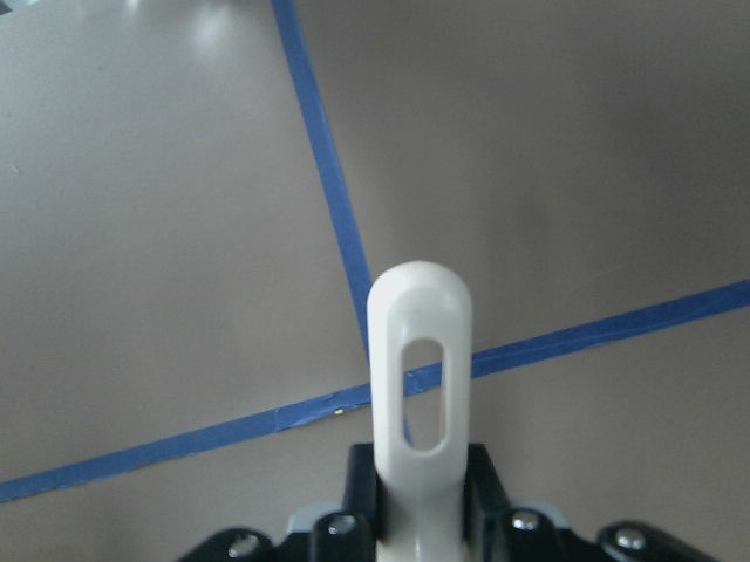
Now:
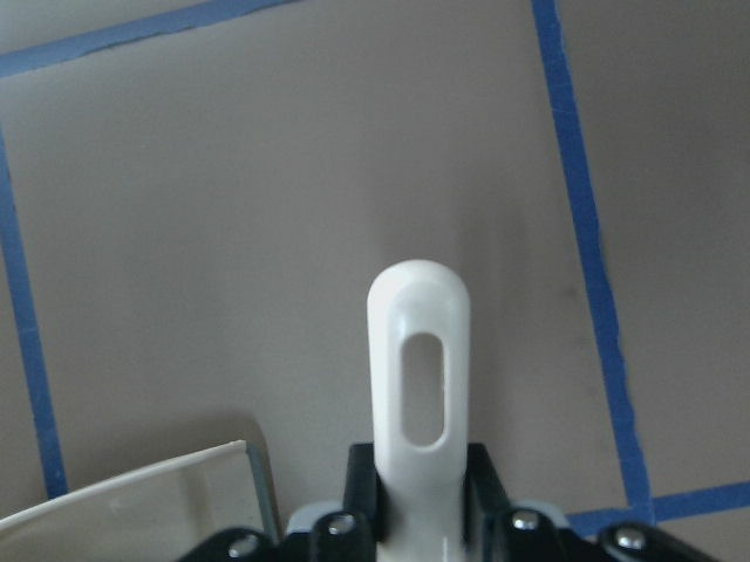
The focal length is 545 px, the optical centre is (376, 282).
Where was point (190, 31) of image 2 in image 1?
[85, 479]
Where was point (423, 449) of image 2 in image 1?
moved
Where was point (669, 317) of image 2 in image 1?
out of view
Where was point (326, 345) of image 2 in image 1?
out of view
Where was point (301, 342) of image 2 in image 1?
out of view
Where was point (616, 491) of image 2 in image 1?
out of view
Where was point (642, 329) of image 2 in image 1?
out of view
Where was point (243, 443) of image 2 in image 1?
out of view
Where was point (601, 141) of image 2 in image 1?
out of view
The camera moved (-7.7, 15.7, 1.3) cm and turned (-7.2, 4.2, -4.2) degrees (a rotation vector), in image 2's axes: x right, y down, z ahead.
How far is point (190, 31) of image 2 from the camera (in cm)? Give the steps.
In image 1: (85, 479)
Lens distortion: small
Corrected for the turn = (85, 479) rotated by (7.2, -4.2, 4.2) degrees = (31, 388)
Parallax in y = 388 - 31 = 357 px
Pixels from centre = 388 - 282 = 106 px
Depth = (focal length * move down - pixels from centre * move ahead) / parallax = (545 * 15.7 - 106 * 1.3) / 357 = (8556.5 - 137.8) / 357 = 8418.7 / 357 = 23.6 cm
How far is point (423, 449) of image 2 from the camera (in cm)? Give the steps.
In image 1: it moved, so can't triangulate
Depth by eye ~ 14.0 cm
